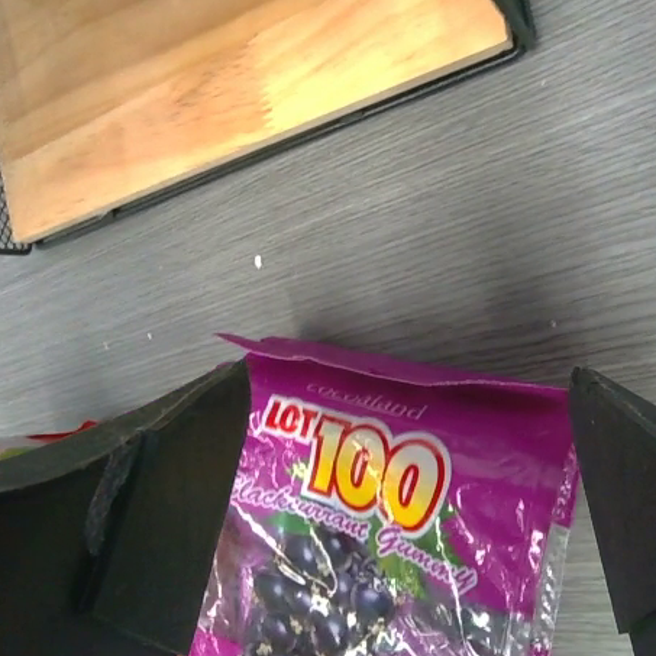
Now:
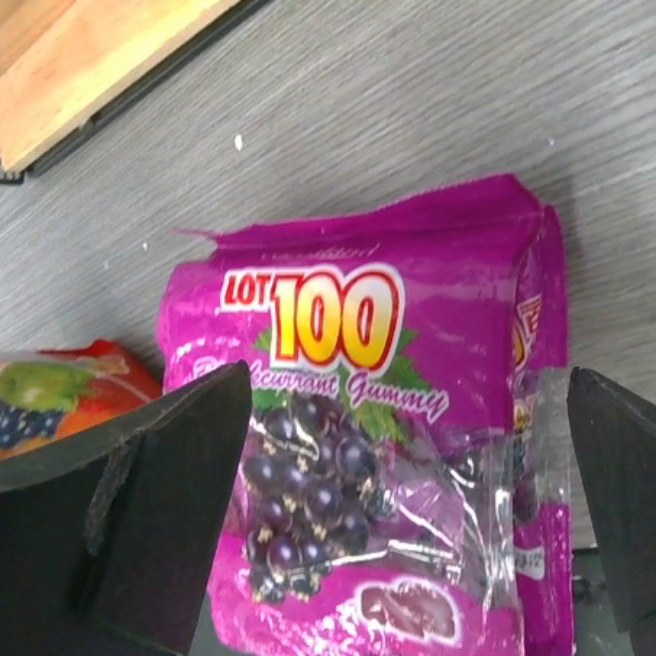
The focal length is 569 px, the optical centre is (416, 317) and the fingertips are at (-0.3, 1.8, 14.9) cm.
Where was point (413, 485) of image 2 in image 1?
[423, 632]
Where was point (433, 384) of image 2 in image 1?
[465, 561]
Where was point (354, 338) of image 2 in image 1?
[393, 496]
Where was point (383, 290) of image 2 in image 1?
[430, 462]
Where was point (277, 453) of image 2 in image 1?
[291, 576]
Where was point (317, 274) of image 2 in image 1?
[366, 426]
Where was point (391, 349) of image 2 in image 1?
[430, 519]
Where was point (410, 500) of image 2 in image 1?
[416, 640]
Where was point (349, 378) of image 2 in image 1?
[381, 530]
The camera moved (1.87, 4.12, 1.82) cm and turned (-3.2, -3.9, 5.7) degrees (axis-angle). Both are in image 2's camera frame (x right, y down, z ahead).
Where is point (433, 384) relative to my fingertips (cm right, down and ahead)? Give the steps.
In image 1: (465, 561)
Lens distortion: small
Corrected for the turn = (465, 561) rotated by (3.2, 3.9, -5.7) degrees = (525, 519)
Parallax in y = 519 − 384 = 135 px
Pixels from centre = 519 − 317 = 202 px
Depth = (focal length × move down − pixels from centre × move ahead) ÷ parallax = (569 × 4.12 − 202 × 1.82) ÷ 135 = (2344.28 − 367.64) ÷ 135 = 1976.64 ÷ 135 = 14.6 cm
Right of the camera = (x − centre x) × depth ÷ focal length = (433 − 416) × 14.6 ÷ 569 = 0.4 cm
Down from the camera = (y − centre y) × depth ÷ focal length = (384 − 317) × 14.6 ÷ 569 = 1.7 cm
From the fingertips = (right, down, depth) − fingertips = (0.4, 1.7, 14.6) − (-0.3, 1.8, 14.9) = (0.7, -0.1, -0.3) cm
Between the fingers? yes
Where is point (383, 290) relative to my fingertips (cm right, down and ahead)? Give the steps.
In image 1: (430, 462)
Lens distortion: small
Corrected for the turn = (430, 462) rotated by (3.2, 3.9, -5.7) degrees = (481, 425)
Parallax in y = 425 − 290 = 135 px
Pixels from centre = 425 − 317 = 108 px
Depth = (focal length × move down − pixels from centre × move ahead) ÷ parallax = (569 × 4.12 − 108 × 1.82) ÷ 135 = (2344.28 − 196.56) ÷ 135 = 2147.72 ÷ 135 = 15.9 cm
Right of the camera = (x − centre x) × depth ÷ focal length = (383 − 416) × 15.9 ÷ 569 = -0.9 cm
Down from the camera = (y − centre y) × depth ÷ focal length = (290 − 317) × 15.9 ÷ 569 = -0.8 cm
From the fingertips = (right, down, depth) − fingertips = (-0.9, -0.8, 15.9) − (-0.3, 1.8, 14.9) = (-0.6, -2.6, 1.0) cm
Between the fingers? no
